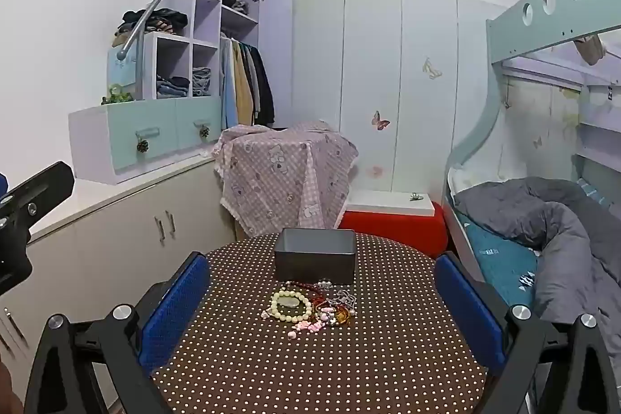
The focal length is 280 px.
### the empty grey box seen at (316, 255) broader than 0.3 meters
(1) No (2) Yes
1

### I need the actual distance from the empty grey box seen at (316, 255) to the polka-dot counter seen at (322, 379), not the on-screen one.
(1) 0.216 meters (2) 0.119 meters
1

